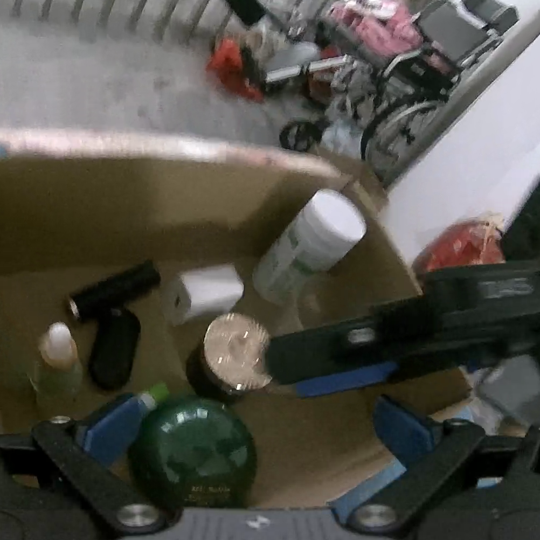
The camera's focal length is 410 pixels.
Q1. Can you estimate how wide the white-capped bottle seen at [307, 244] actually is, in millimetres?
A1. about 53 mm

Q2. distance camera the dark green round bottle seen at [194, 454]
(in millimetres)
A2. about 231 mm

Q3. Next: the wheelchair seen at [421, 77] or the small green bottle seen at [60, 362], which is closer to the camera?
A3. the small green bottle

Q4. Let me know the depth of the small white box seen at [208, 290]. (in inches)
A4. about 12 in

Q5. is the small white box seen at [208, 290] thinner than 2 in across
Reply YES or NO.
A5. YES

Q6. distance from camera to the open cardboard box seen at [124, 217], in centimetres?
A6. about 29 cm

